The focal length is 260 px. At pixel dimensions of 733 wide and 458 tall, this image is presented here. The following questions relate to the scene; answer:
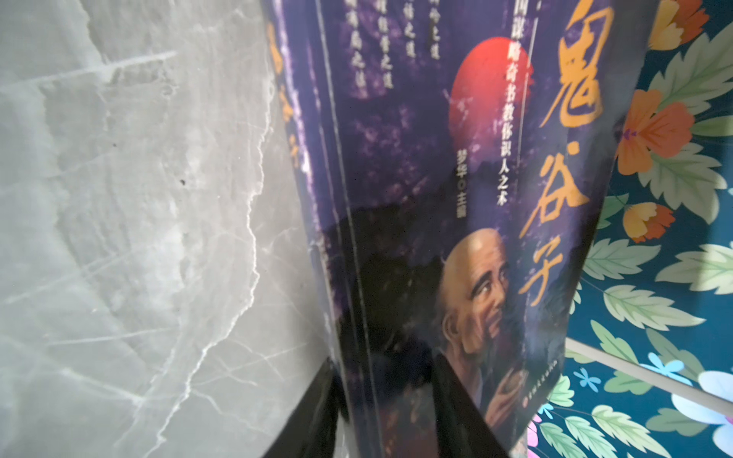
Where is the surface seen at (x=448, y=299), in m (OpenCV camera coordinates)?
(0.023, 0.026, 0.091)

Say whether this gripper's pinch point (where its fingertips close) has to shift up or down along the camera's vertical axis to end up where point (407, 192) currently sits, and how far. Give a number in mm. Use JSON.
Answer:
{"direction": "up", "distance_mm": 58}

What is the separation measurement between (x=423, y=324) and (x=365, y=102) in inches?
2.61

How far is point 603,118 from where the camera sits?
116 mm

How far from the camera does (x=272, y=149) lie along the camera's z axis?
0.122 meters

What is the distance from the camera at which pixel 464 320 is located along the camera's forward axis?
98 millimetres

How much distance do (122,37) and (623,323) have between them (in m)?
0.445

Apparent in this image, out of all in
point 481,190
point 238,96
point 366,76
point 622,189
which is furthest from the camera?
point 622,189

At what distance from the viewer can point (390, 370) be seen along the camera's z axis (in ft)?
0.271

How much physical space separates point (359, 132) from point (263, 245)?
0.088 metres

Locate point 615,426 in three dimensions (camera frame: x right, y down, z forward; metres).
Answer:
(0.295, 0.246, 0.328)

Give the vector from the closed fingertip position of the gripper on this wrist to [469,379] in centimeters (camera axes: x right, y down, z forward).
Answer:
(3.7, 1.1, 1.2)

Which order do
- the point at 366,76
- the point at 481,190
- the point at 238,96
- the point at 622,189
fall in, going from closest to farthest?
the point at 366,76, the point at 481,190, the point at 238,96, the point at 622,189

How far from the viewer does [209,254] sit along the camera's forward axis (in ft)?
0.368

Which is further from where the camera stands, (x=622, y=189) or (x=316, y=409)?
(x=622, y=189)

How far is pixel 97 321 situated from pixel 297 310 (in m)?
0.075

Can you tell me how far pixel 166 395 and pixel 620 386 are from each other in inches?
17.49

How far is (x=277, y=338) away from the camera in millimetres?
136

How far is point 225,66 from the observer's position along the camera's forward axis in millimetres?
107

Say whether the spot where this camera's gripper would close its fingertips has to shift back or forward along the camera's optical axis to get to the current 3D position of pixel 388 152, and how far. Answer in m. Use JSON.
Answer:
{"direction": "back", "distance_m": 0.027}

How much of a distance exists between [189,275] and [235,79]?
8.1 centimetres

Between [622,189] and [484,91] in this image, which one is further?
[622,189]

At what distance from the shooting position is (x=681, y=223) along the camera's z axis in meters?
0.233

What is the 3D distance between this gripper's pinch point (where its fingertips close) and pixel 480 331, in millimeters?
43

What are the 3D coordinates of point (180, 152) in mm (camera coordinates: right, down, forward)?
(-80, -25, 102)

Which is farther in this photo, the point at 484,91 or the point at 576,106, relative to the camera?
the point at 576,106

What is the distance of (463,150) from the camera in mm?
82
